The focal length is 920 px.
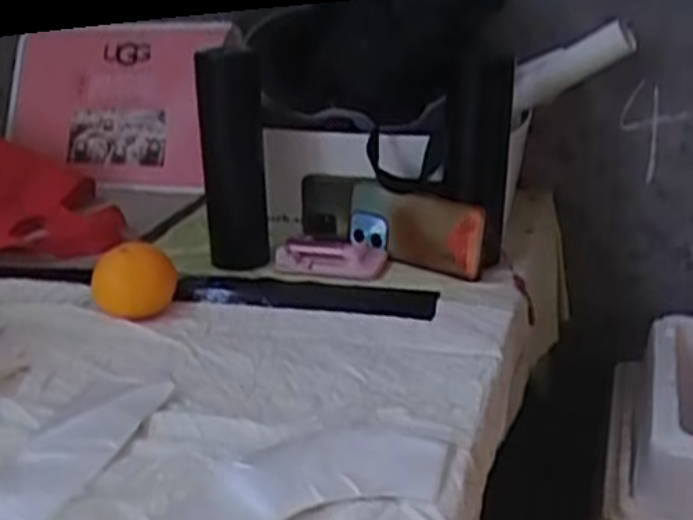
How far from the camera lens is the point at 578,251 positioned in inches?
41.60

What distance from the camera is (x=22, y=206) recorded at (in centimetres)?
104.0

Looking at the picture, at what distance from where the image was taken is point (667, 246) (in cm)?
104.4

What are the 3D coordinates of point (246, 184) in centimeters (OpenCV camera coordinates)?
(-9.8, -7.4, 90.0)

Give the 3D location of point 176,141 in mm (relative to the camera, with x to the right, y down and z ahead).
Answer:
(-215, -149, 1150)

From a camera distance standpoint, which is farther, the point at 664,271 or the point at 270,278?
the point at 664,271

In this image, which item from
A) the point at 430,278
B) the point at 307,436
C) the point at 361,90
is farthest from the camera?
the point at 361,90

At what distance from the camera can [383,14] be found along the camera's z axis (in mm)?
882

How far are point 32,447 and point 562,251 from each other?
0.640 metres

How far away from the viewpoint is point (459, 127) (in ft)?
2.833

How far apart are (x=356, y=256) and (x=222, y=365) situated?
0.205m

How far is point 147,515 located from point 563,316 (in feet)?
2.136

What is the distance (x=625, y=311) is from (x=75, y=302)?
635mm

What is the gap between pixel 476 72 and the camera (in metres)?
0.811

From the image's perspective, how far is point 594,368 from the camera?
114.8 centimetres

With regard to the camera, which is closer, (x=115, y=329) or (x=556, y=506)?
(x=115, y=329)

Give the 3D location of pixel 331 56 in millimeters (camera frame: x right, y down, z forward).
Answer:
(-17, -231, 1038)

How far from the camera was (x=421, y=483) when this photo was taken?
0.583m

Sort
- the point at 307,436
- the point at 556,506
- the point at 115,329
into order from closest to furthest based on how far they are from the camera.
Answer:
the point at 307,436, the point at 115,329, the point at 556,506

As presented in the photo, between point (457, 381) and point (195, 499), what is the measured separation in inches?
8.95

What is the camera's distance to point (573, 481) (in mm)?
1249

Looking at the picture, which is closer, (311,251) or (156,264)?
(156,264)

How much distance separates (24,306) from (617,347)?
0.696m
